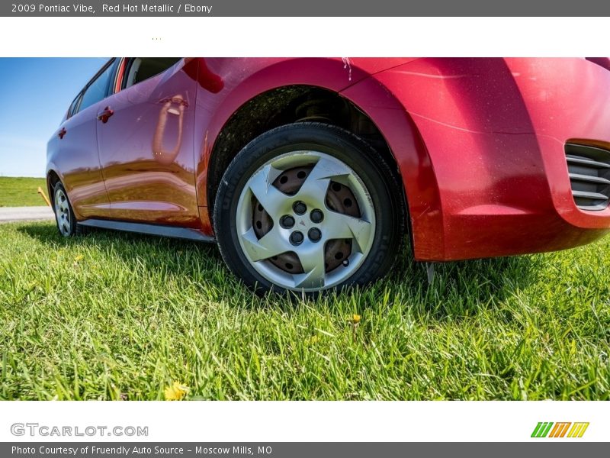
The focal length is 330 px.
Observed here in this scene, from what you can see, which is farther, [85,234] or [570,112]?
[85,234]

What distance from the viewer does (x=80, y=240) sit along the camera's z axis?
9.72 ft

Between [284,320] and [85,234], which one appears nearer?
[284,320]

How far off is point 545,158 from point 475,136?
23 centimetres

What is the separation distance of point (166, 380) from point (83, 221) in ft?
9.00

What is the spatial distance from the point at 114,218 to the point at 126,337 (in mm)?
1627

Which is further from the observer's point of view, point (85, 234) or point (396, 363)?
point (85, 234)

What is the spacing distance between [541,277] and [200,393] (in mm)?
1582

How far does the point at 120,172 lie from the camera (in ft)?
7.25

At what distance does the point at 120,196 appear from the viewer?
2316mm

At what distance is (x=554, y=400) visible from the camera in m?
0.89

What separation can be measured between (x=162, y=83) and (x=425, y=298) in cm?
173

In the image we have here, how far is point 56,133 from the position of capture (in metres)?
3.37

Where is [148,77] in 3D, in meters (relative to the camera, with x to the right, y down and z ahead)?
(-1.00, -0.97, 2.12)

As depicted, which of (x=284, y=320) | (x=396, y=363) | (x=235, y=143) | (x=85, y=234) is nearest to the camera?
(x=396, y=363)

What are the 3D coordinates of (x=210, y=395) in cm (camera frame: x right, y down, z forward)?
(-26, 46, 92)

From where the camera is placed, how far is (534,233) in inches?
44.6

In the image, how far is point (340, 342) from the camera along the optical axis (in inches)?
43.4

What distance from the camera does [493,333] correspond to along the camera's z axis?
1125 mm

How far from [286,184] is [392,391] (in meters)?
0.88

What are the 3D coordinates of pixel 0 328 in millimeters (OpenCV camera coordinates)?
(-1166, 381, 1269)

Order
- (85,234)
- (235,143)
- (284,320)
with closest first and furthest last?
(284,320), (235,143), (85,234)

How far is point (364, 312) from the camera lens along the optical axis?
4.07 feet
